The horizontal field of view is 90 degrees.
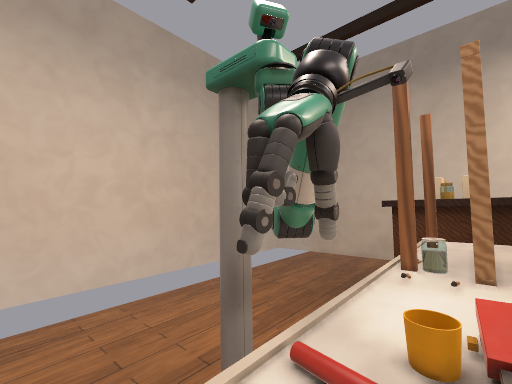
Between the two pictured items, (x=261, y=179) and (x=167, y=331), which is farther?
(x=167, y=331)

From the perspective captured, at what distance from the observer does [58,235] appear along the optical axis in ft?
10.442

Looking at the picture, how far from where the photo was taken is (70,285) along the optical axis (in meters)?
3.249

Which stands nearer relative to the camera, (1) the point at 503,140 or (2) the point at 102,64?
(2) the point at 102,64

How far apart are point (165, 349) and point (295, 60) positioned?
6.975ft

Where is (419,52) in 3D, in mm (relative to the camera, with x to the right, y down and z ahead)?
(3017, -2574, 4698)

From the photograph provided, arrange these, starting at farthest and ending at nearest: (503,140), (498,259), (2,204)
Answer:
(503,140) → (2,204) → (498,259)

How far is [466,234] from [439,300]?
1737 mm

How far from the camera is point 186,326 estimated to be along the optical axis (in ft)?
7.561

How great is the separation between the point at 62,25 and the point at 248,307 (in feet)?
14.214

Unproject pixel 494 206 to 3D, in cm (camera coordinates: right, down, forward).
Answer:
(183.5, 11.2, 195.9)

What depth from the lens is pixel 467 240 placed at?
205.7cm

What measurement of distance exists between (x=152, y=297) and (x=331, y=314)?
9.690 feet

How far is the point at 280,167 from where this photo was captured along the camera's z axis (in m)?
0.207

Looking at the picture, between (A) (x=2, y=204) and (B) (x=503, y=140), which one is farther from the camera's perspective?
(B) (x=503, y=140)

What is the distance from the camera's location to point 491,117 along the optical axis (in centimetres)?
402.2

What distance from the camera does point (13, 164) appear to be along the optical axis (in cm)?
290.6

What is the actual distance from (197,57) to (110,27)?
1571 millimetres

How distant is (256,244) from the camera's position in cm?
19.7

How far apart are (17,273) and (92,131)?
1.925 m

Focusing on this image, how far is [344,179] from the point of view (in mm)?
5548

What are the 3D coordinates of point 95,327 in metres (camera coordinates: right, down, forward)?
(-1.459, 1.232, 2.315)

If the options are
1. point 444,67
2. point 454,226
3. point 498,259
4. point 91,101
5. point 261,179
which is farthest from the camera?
point 444,67
